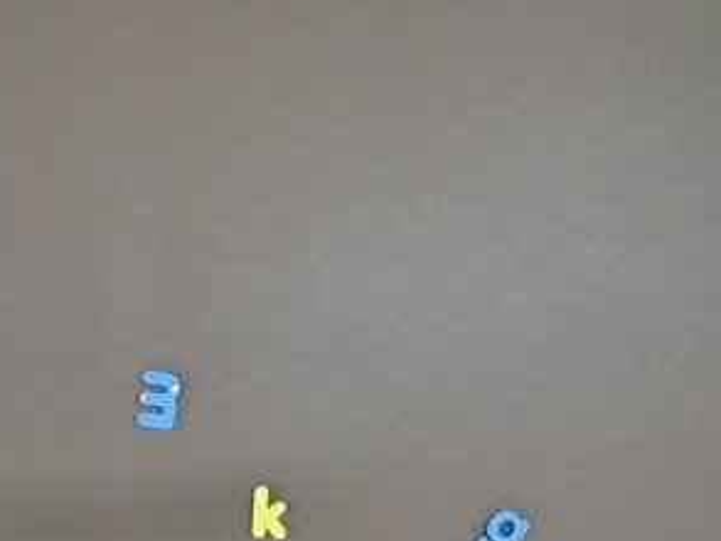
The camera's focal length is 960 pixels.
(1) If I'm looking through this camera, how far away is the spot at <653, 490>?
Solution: 62.6 cm.
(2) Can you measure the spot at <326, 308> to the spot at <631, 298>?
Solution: 20.3 cm.
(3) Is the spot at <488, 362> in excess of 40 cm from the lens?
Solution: Yes.
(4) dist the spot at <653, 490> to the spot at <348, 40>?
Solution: 36.2 cm.
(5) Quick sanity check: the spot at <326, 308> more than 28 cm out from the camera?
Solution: Yes.
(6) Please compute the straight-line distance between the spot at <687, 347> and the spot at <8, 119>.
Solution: 47.5 cm.
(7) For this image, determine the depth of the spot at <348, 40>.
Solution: 64.9 cm.
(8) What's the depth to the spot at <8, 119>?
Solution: 63.3 cm.
